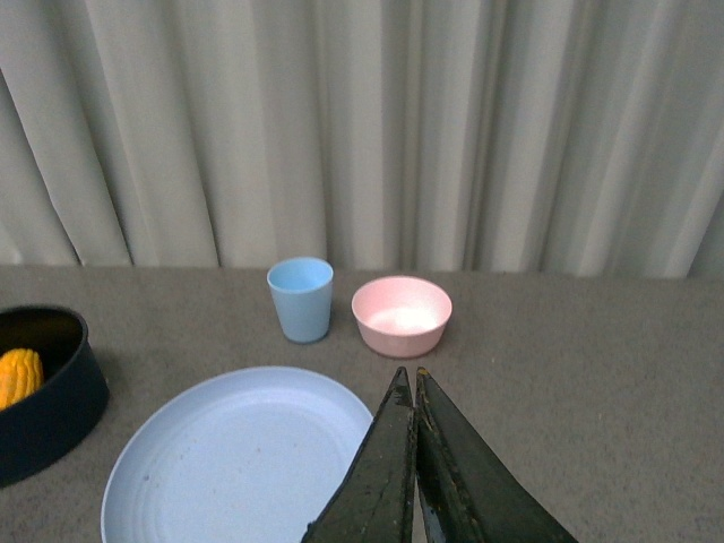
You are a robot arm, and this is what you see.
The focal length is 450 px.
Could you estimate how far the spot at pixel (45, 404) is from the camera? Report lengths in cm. 38.3 centimeters
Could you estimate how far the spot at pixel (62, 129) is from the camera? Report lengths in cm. 59.2 centimeters
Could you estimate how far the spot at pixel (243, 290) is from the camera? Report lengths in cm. 65.5 centimeters
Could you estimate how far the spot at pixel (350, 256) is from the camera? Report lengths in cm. 71.6 centimeters
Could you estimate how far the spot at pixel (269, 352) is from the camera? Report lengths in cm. 54.0 centimeters
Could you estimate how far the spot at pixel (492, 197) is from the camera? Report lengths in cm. 67.0 centimeters
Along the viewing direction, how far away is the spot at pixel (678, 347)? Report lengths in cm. 53.7 centimeters
